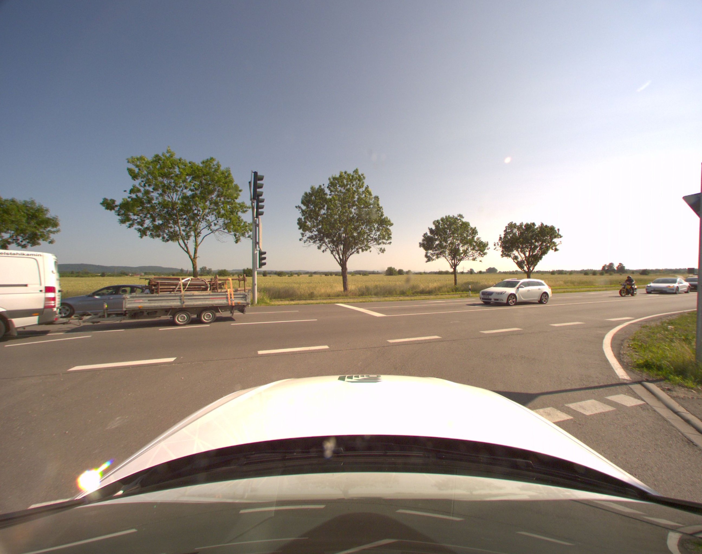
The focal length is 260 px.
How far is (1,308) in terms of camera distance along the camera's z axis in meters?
6.47

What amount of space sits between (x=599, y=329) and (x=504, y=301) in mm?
6818

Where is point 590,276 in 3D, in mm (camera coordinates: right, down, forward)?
(51250, 280, 57501)

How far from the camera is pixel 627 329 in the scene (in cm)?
777

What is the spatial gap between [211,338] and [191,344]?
617 millimetres

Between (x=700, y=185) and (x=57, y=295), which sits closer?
(x=700, y=185)

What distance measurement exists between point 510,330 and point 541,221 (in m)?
36.3

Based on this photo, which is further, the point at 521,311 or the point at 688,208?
the point at 521,311

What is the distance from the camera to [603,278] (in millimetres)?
48253

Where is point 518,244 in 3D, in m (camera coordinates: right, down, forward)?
(23.22, -4.43, 37.51)

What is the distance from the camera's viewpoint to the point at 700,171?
13.8 feet

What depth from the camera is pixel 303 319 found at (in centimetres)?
1018

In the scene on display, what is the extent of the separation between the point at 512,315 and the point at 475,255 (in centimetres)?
2291

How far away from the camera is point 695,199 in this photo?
14.0ft

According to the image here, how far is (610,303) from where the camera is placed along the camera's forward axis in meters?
15.5

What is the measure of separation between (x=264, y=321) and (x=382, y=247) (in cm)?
2037

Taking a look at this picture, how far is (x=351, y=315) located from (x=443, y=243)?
2242cm

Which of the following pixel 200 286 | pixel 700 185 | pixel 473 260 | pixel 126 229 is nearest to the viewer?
pixel 700 185

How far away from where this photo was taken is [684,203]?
14.5 ft

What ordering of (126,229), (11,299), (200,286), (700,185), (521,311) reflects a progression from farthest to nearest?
(126,229) > (521,311) > (200,286) > (11,299) > (700,185)

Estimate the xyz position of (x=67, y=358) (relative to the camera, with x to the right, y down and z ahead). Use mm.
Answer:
(-5608, 1599, 5098)

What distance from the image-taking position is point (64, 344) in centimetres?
632
